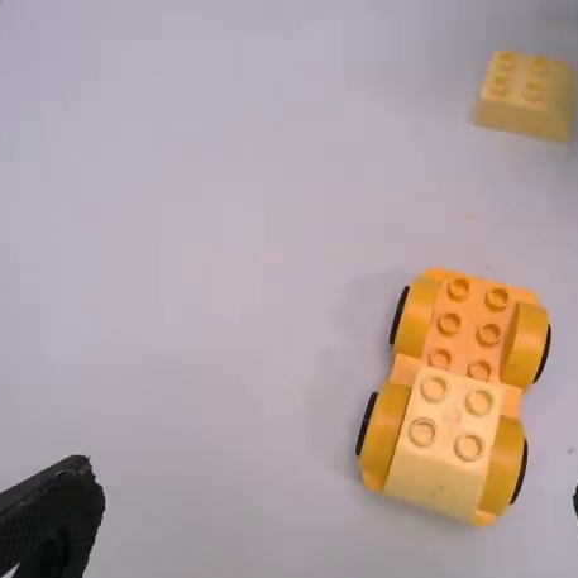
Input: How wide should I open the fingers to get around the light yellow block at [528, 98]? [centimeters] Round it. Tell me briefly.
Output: Looks like 5 cm.
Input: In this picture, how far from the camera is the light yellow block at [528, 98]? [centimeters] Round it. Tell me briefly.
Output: That's 24 cm.
